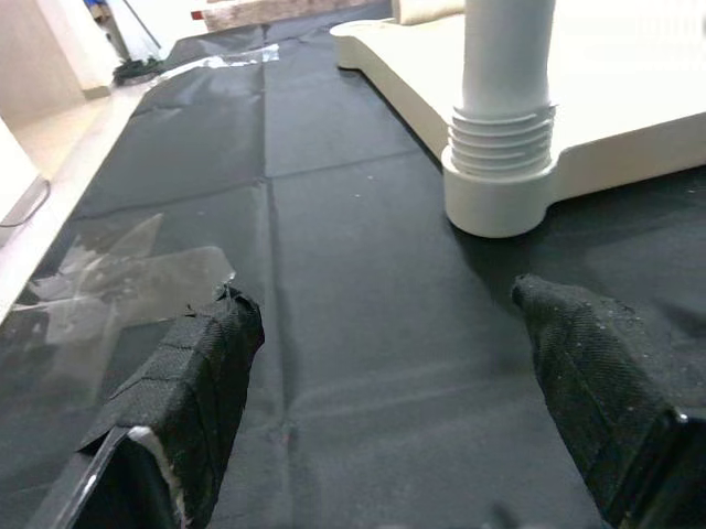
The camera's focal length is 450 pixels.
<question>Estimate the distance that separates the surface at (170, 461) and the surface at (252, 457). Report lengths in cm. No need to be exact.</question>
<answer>Estimated: 11 centimeters.</answer>
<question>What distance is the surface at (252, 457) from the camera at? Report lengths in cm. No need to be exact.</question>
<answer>Roughly 16 centimeters from the viewpoint.</answer>
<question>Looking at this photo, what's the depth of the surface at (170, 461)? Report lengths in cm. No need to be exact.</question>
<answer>Roughly 6 centimeters from the viewpoint.</answer>
